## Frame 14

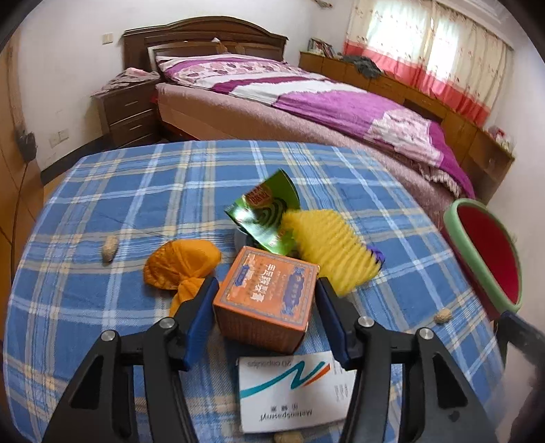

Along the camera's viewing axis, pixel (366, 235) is twenty-two centimetres out.
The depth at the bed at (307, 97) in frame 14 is eighty-four centimetres.
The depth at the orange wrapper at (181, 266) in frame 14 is fourteen centimetres.
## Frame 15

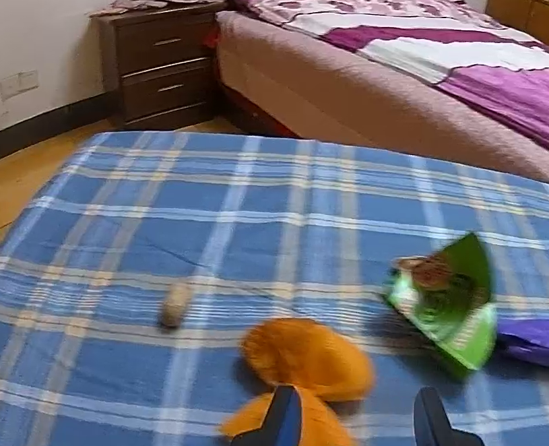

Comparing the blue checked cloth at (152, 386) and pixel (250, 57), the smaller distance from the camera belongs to the blue checked cloth at (152, 386).
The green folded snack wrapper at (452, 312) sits twenty centimetres from the camera.
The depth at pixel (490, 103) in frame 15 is eighty-one centimetres.
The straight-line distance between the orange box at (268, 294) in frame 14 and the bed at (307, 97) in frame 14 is ninety-six centimetres.
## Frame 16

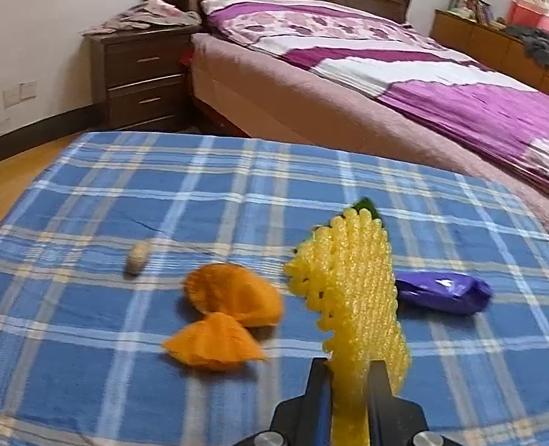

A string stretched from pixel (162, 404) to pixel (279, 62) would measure one hundred twenty-four centimetres.
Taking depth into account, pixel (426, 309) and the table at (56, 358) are twenty-five centimetres apart.
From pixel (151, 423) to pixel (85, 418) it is four centimetres.
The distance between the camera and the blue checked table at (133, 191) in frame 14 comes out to twenty-two centimetres.
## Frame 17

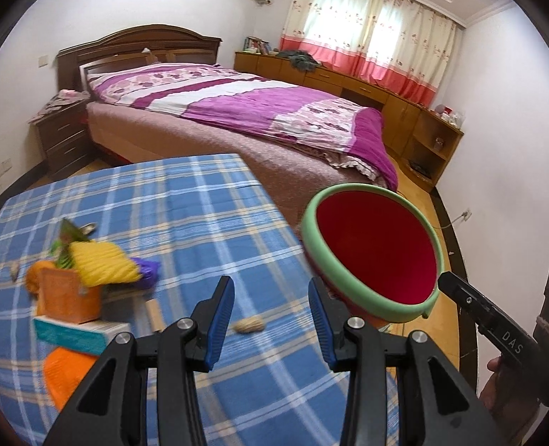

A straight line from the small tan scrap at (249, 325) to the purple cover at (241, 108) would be eighty-three centimetres long.
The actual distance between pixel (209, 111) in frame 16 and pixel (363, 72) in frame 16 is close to seventy-four centimetres.
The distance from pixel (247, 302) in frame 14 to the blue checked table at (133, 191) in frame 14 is twenty-one centimetres.
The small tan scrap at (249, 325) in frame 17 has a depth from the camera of eighteen centimetres.
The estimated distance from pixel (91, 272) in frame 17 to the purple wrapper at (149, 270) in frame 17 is six centimetres.
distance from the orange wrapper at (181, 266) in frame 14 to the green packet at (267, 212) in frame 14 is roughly nine centimetres
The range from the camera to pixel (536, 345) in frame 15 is eighteen centimetres.
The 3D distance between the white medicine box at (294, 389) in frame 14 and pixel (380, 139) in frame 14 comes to seventy-eight centimetres.
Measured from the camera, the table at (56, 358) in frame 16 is eighteen centimetres away.
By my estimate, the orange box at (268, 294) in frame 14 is ten centimetres from the camera.
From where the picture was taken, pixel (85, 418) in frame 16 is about sixteen centimetres away.
